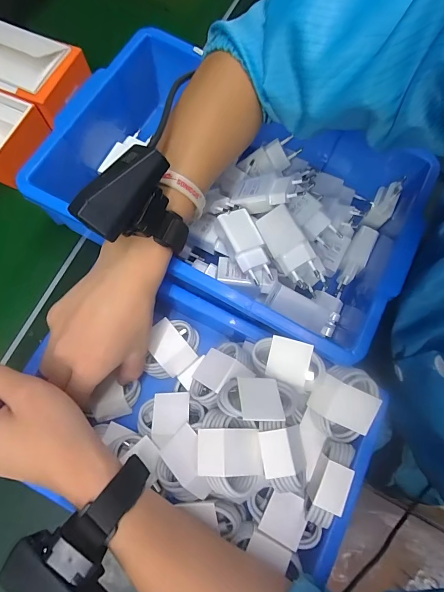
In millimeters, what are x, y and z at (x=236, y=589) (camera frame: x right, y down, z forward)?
(10, 194, 225)

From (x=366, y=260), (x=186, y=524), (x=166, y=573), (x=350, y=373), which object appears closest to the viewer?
(x=166, y=573)

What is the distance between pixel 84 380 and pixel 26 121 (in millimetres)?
352

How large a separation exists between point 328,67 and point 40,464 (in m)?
0.34

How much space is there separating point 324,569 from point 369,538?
1.266ft

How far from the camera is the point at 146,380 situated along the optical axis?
0.36 metres

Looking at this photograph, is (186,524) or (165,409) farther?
(165,409)

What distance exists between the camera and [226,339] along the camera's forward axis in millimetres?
367

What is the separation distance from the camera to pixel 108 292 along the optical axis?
0.26 metres

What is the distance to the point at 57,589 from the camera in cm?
21.0

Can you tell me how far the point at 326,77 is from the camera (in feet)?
0.78

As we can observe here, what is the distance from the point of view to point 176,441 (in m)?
0.31

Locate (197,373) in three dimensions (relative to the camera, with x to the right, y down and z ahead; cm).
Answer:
(-2.4, 7.6, 33.2)

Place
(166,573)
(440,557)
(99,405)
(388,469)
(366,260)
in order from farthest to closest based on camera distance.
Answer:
(440,557) → (388,469) → (366,260) → (99,405) → (166,573)

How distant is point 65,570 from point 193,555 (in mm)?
81

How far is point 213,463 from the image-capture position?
0.887ft

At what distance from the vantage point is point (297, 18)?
9.23 inches

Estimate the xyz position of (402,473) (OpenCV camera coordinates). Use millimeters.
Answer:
(259, 255, 490)

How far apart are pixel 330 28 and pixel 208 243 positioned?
8.14 inches

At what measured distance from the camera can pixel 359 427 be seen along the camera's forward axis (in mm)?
296

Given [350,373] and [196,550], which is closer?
[196,550]

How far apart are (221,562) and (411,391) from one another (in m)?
0.23
